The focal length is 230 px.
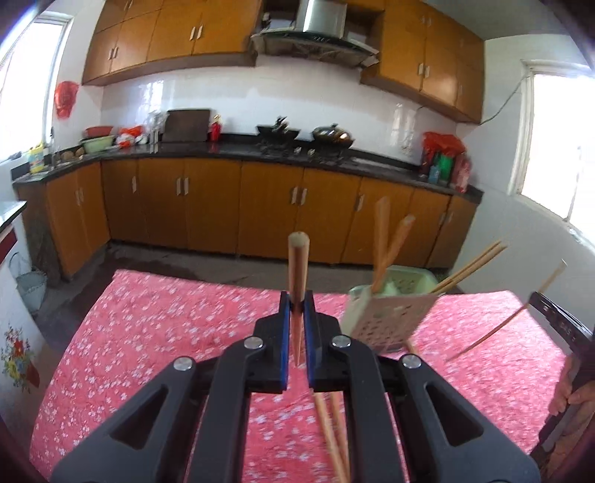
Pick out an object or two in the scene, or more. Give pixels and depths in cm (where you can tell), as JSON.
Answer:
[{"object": "red floral cloth", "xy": [167, 334], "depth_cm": 30.3}, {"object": "pale perforated utensil holder", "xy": [387, 316], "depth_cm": 28.8}, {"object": "wooden chopstick", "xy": [298, 268]}]

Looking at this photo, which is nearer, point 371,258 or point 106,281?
point 106,281

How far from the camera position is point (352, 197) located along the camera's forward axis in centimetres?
142.6

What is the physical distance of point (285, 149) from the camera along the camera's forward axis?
1.483 metres

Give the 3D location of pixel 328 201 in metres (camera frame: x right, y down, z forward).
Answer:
(0.204, -0.264, 1.427)

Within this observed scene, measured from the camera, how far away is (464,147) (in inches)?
62.03

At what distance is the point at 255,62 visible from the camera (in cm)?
138.9

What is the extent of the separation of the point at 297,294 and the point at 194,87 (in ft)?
6.822

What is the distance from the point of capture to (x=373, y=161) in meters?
1.849

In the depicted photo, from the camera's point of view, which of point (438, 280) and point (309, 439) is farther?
point (438, 280)

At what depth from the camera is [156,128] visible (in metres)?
1.492

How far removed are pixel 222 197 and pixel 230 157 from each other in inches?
9.99

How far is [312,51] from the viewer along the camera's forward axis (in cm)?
121.3

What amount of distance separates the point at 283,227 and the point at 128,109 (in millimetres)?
1891

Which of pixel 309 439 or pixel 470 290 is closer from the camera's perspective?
pixel 309 439

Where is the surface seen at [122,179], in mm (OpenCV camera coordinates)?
(-1227, -449, 1230)

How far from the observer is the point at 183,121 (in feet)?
5.004

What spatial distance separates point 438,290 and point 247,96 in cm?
187.7
